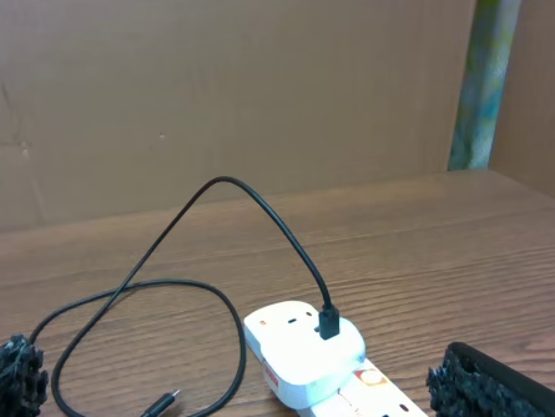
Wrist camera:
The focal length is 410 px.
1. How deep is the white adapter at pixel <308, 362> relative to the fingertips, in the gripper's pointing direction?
In the pointing direction, the distance still to close between the jaws and the white adapter at pixel <308, 362> is 12.4 centimetres.
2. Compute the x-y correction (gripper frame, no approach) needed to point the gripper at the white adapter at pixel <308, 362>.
The in-plane displacement from the gripper axis to the white adapter at pixel <308, 362> amounts to 3.9 centimetres to the right and 12.3 centimetres down.
